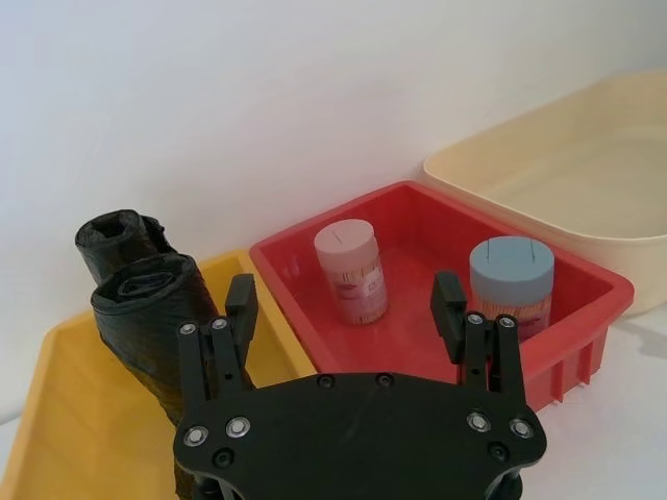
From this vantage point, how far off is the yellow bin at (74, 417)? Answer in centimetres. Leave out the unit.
31.5
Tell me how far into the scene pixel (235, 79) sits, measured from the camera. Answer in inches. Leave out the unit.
13.6
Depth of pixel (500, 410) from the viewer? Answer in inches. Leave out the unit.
4.2
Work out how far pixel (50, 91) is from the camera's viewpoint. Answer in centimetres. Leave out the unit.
28.8
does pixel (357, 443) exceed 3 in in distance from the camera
Yes
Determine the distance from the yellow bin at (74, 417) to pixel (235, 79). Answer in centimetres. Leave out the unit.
30.1
